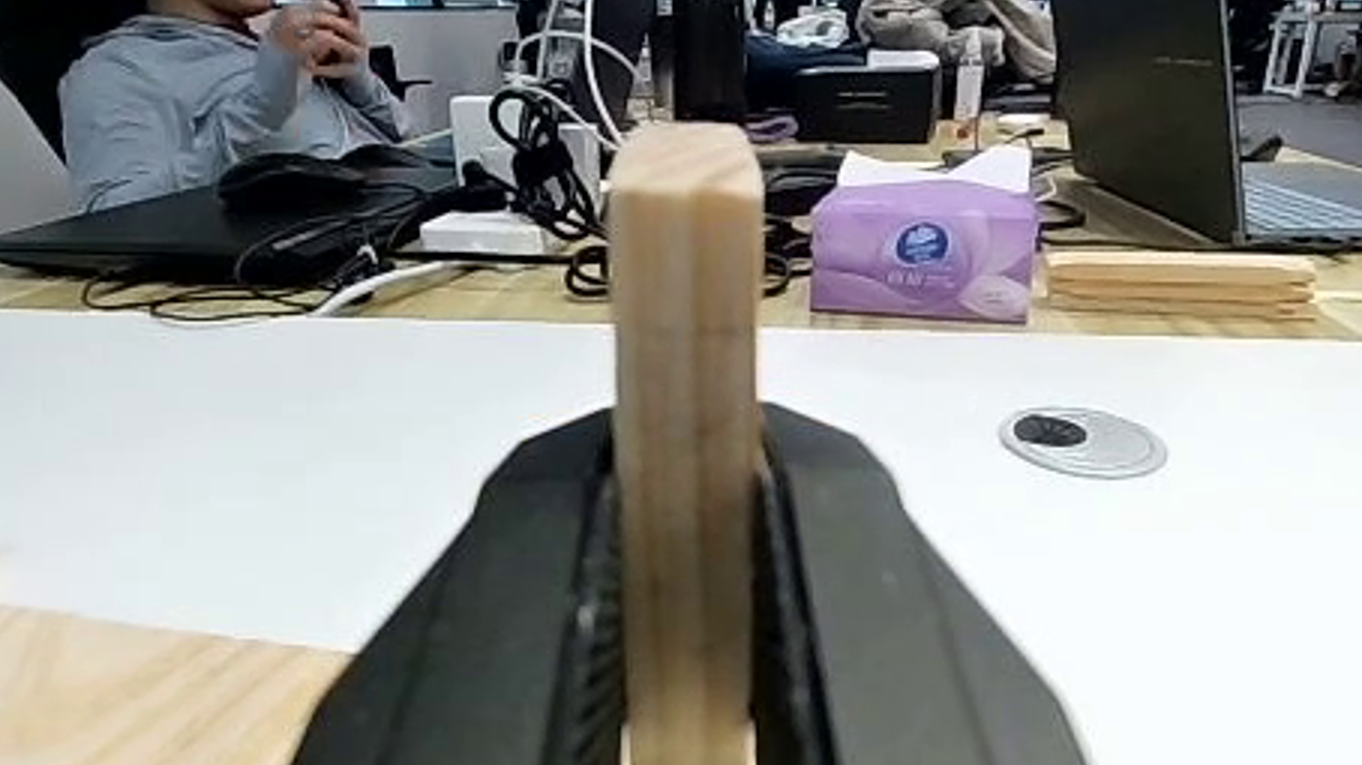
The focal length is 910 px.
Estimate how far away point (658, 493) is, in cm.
8.0
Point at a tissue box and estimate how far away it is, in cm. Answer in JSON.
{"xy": [907, 244], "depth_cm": 48.4}
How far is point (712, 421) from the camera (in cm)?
7.8
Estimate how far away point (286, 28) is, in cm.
89.8
